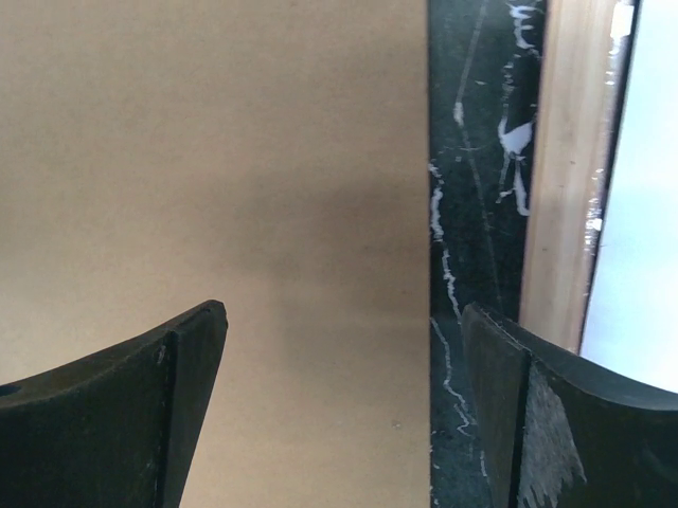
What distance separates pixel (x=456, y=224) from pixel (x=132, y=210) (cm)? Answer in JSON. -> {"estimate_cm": 13.9}
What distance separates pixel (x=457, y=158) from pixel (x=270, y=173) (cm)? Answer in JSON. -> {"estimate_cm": 6.9}
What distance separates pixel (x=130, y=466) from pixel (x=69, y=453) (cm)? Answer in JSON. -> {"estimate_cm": 2.2}
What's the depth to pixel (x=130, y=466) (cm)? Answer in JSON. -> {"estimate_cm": 9.1}
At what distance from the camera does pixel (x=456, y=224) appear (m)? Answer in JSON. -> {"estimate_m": 0.156}
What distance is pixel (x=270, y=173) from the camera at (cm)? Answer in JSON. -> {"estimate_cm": 17.3}
